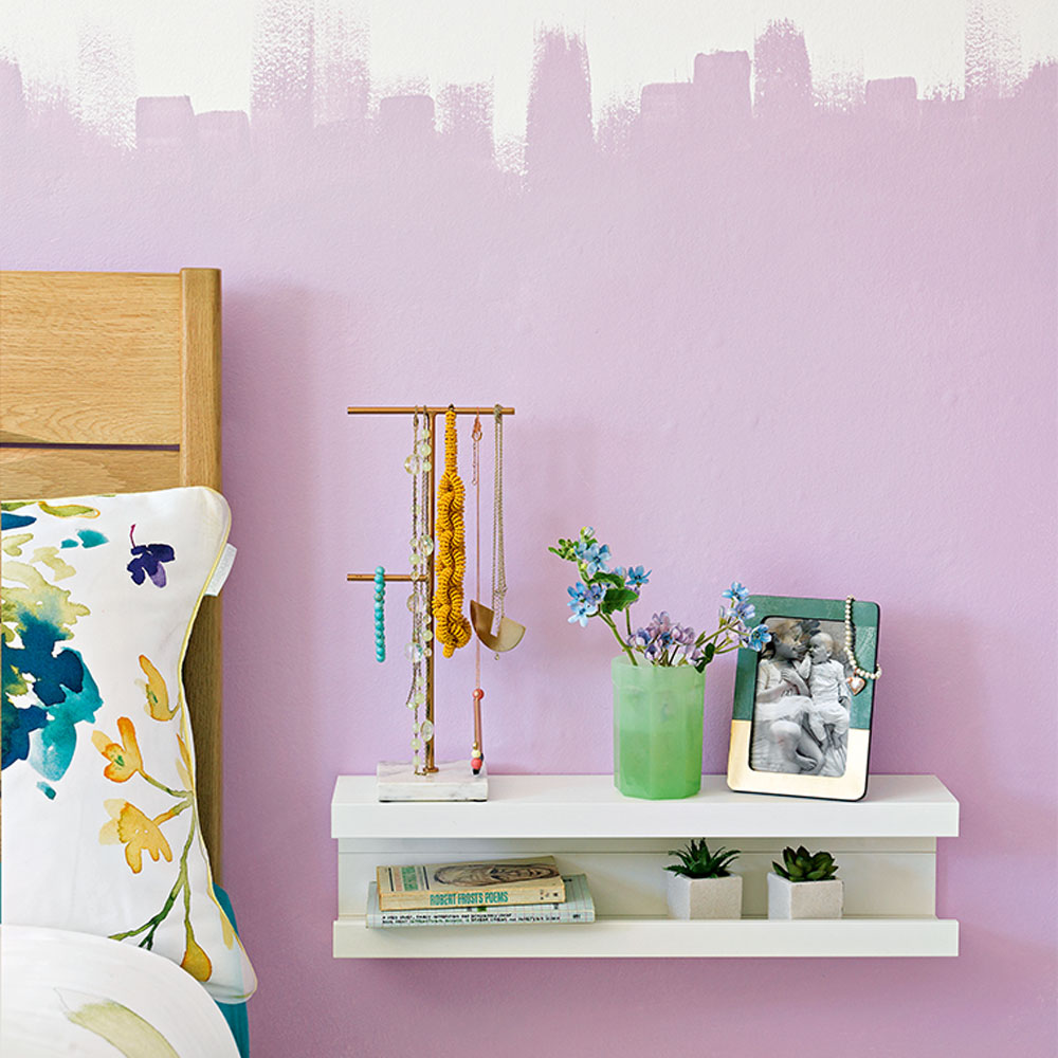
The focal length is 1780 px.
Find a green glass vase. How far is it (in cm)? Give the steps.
Location: (657, 729)
Opposite edges: (654, 666), (660, 799)
Size in the image = sqrt((660 - 654)**2 + (799 - 666)**2) = 133 px
Real size ~ 12.5 cm
Distance from the camera = focal length * real size / size in the image = 1780 * 12.5 / 133 = 167.3 cm
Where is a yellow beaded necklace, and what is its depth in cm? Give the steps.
Location: (451, 548)
Opposite edges: (451, 406), (451, 656)
Size in the image = 656 - 406 = 250 px
Real size ~ 23.6 cm
Distance from the camera = focal length * real size / size in the image = 1780 * 23.6 / 250 = 168.0 cm
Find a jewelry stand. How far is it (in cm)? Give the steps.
Location: (448, 771)
Opposite edges: (419, 409), (432, 800)
Size in the image = sqrt((432 - 419)**2 + (800 - 409)**2) = 391 px
Real size ~ 36.5 cm
Distance from the camera = focal length * real size / size in the image = 1780 * 36.5 / 391 = 166.2 cm
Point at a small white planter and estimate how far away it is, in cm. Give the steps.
Location: (704, 896)
Opposite edges: (666, 895), (741, 898)
Size in the image = sqrt((741 - 666)**2 + (898 - 895)**2) = 75 px
Real size ~ 7.2 cm
Distance from the camera = focal length * real size / size in the image = 1780 * 7.2 / 75 = 170.9 cm
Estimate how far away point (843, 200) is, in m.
1.752
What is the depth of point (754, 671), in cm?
171.1
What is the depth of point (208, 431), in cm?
168.1
